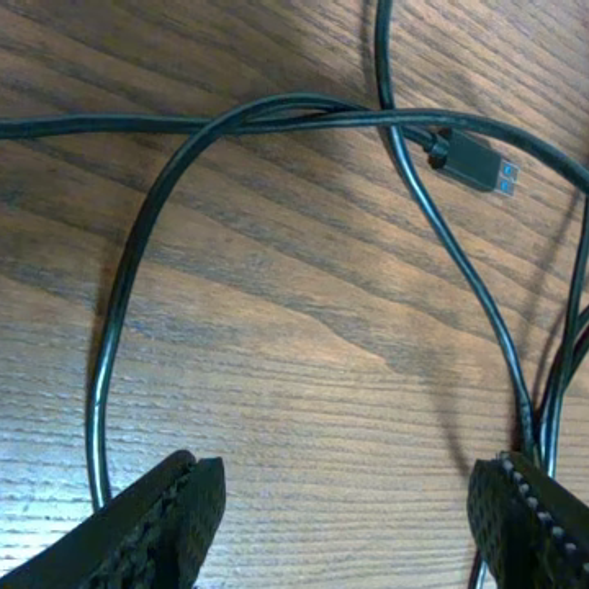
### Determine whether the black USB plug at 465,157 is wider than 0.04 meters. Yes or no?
No.

